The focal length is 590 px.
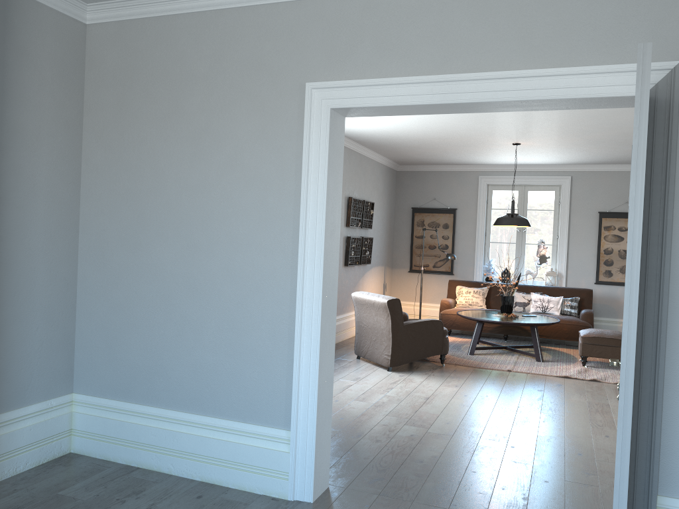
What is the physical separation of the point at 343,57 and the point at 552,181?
23.8 feet

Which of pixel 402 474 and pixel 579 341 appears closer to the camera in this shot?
pixel 402 474

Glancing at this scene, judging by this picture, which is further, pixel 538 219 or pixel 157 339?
pixel 538 219

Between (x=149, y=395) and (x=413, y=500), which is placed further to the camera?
(x=149, y=395)

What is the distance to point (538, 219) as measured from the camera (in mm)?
9585

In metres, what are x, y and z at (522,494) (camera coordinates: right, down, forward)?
(1.03, 1.37, 3.31)

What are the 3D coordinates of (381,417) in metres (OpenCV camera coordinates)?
(0.33, 1.32, 4.65)

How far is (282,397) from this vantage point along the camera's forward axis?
3166mm

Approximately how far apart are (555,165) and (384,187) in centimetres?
273

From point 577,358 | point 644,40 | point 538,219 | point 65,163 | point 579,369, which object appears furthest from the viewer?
point 538,219

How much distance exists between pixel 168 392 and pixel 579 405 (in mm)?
3697

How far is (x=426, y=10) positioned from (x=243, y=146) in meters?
1.19

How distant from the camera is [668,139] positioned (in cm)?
247

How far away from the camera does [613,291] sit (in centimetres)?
914

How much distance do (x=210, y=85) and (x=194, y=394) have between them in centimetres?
176

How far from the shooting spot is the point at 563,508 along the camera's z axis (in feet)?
10.4

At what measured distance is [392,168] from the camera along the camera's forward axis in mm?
10096

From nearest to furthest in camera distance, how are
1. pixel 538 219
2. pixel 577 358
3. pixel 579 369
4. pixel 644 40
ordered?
pixel 644 40 → pixel 579 369 → pixel 577 358 → pixel 538 219

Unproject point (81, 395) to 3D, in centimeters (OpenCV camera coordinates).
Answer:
(-160, 90, 365)

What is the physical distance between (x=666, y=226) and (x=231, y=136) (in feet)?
7.21

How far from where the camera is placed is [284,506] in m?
3.04

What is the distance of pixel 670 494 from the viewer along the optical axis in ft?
8.23

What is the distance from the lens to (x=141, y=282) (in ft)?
11.5
